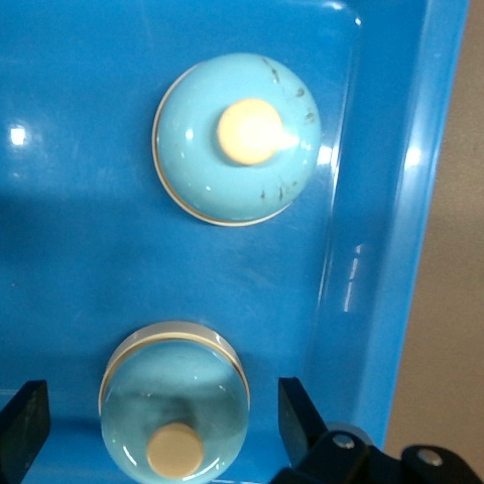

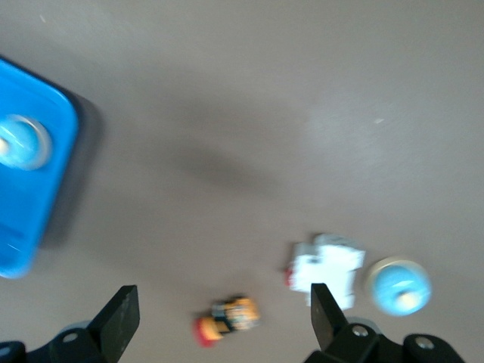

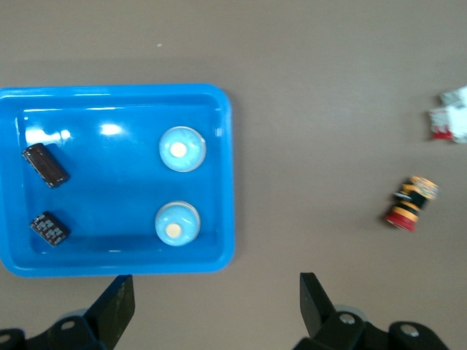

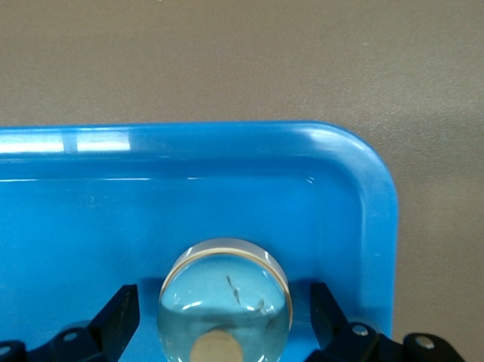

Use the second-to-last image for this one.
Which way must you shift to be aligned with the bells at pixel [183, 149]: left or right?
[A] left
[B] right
A
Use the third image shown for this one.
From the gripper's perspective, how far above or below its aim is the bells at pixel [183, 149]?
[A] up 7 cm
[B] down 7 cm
A
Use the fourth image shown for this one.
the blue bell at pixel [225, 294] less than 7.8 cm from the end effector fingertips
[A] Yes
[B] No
A
